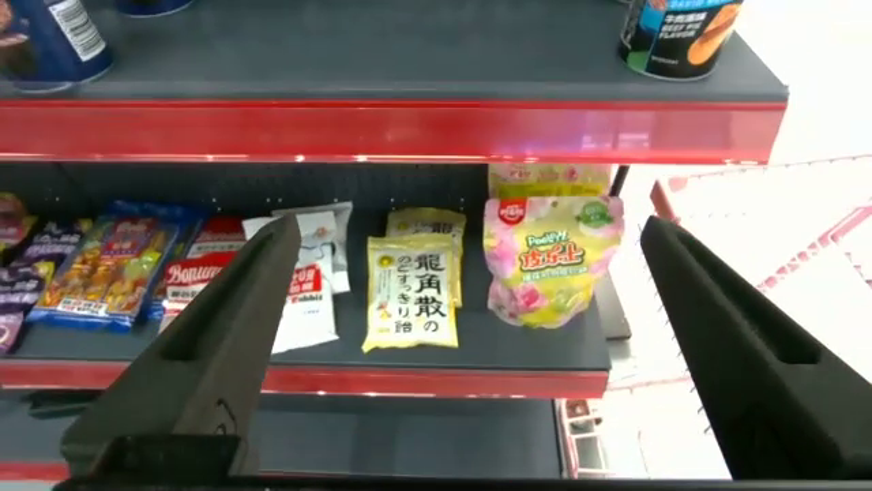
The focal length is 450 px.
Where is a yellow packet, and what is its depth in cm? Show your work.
Location: (409, 293)
Endpoints: (369, 294), (449, 290)
Size in pixels = sqrt((449 - 369)^2 + (294 - 290)^2) = 80 px
Real size ≈ 11.8 cm
Depth = focal length * real size / size in pixels = 450 * 11.8 / 80 = 66.4 cm
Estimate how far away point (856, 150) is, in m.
0.551
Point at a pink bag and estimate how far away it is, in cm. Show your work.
Location: (551, 259)
Endpoints: (487, 261), (608, 261)
Size in pixels = 608 - 487 = 121 px
Real size ≈ 15.3 cm
Depth = focal length * real size / size in pixels = 450 * 15.3 / 121 = 56.9 cm
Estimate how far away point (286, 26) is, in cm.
35.0
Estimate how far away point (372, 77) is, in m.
0.297
